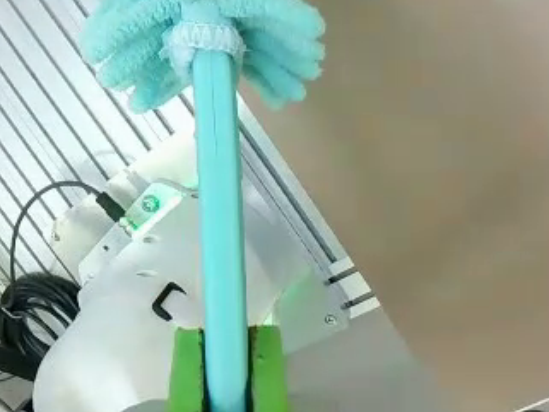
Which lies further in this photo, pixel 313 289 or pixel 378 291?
pixel 313 289

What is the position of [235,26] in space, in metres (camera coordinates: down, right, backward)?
(-0.039, -0.008, -0.130)

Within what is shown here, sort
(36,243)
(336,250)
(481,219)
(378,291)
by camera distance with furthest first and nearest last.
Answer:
(36,243), (336,250), (378,291), (481,219)

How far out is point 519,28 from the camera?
312 mm

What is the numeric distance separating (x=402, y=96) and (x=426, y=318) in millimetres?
149

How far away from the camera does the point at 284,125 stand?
0.37 meters

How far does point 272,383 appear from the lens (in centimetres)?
12.2

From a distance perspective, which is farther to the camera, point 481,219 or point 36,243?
point 36,243

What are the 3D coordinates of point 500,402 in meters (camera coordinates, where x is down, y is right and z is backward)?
(0.141, 0.166, -0.411)

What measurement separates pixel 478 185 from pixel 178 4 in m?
0.27

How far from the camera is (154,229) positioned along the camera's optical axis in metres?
0.49

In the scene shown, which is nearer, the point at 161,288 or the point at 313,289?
the point at 161,288

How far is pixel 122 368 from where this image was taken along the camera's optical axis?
0.36 m

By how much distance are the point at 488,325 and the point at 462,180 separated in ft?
0.34

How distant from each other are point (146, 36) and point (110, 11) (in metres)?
0.01

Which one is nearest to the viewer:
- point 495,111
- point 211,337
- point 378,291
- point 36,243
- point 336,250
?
point 211,337

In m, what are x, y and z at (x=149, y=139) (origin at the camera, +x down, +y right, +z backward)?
(-0.061, -0.114, -0.553)

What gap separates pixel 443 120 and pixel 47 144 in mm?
404

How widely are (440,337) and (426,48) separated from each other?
190 millimetres

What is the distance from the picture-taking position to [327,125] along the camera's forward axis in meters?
0.36

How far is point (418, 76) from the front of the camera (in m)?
0.34

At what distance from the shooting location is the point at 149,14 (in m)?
0.13

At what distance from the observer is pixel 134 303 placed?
0.41 meters
